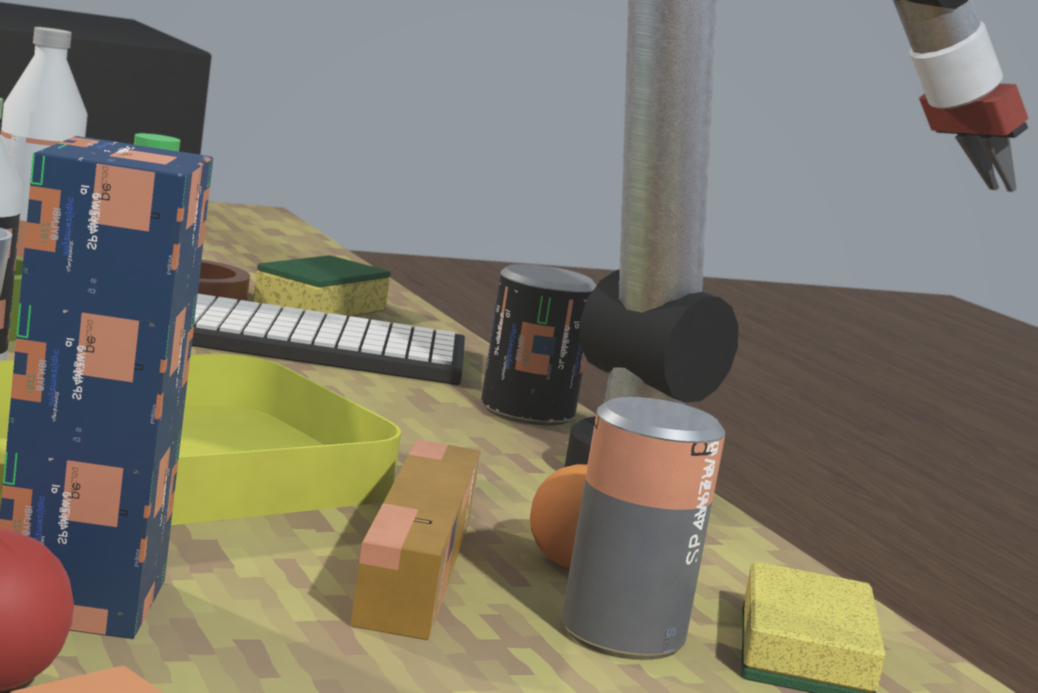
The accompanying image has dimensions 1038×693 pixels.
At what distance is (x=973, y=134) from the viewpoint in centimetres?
134.0

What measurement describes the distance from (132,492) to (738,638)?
336mm

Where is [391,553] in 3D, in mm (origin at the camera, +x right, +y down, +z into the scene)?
(-63, 102, 816)

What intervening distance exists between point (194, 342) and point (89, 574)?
0.568 metres

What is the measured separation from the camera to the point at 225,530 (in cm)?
93.1

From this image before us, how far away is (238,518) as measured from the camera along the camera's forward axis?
95.2 cm

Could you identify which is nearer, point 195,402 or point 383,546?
point 383,546

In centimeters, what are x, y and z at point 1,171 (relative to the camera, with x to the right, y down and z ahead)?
(-35.1, -11.8, 112.3)

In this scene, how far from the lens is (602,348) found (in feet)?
3.643

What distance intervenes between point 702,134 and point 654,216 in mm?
60

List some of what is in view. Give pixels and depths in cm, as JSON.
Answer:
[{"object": "box", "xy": [416, 541], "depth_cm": 82.7}]

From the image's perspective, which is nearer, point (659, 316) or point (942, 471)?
point (659, 316)

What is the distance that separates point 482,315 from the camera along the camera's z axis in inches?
203.32

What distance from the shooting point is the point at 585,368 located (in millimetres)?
4667

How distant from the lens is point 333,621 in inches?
32.63

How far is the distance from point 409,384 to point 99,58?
1.527 metres

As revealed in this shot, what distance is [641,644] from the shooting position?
836 millimetres
